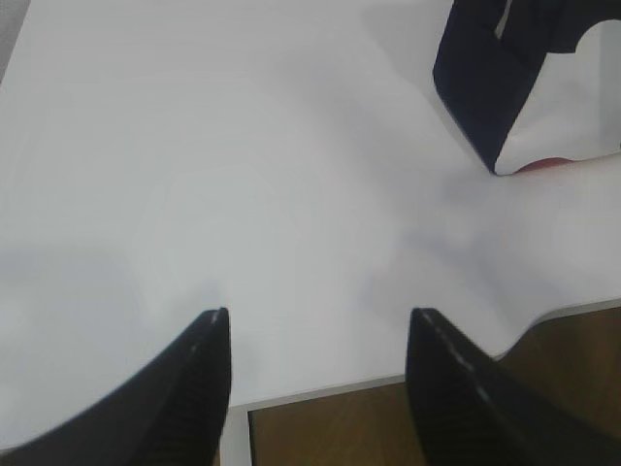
The spot at pixel (x=606, y=105) lies at roughly 36 centimeters from the camera.
The camera is separated from the spot at pixel (x=539, y=119) by 38 centimeters.
The distance from the camera to the lunch bag @ (x=505, y=87) comes out to 38 centimeters.
